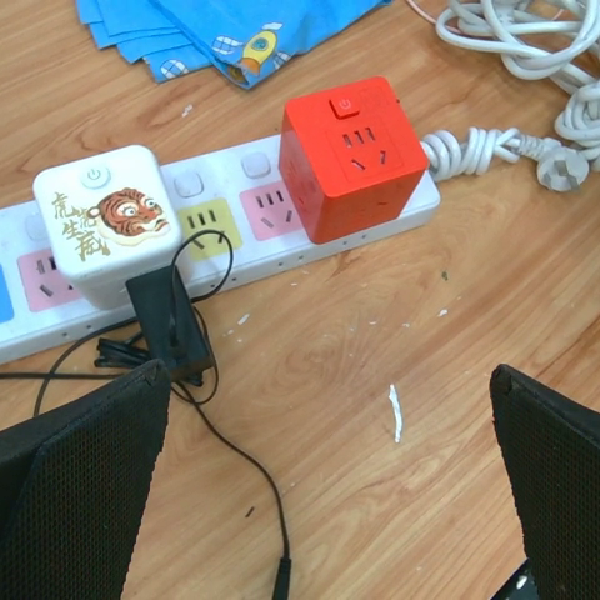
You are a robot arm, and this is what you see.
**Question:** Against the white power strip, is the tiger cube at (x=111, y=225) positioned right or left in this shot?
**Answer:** left

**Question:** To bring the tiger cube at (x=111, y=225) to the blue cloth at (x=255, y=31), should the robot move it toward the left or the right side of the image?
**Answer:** right

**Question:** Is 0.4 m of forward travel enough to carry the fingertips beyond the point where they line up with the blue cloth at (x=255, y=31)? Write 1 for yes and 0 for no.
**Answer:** 1

